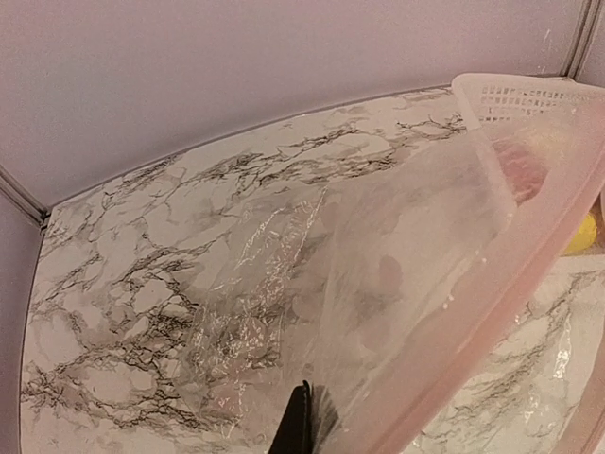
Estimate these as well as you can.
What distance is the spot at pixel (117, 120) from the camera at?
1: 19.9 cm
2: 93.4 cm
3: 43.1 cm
3: 43.1 cm
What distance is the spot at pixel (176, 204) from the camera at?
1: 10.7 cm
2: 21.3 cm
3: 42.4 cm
3: 42.4 cm
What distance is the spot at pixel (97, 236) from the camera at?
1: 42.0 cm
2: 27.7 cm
1: 42.0 cm
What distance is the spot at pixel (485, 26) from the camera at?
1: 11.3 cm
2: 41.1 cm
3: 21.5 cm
2: 41.1 cm
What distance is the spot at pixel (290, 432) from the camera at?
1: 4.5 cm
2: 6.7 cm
2: 6.7 cm
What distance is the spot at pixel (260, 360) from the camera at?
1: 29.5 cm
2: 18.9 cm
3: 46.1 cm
1: 29.5 cm
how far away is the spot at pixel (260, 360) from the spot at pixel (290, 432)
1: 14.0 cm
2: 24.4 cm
2: 24.4 cm
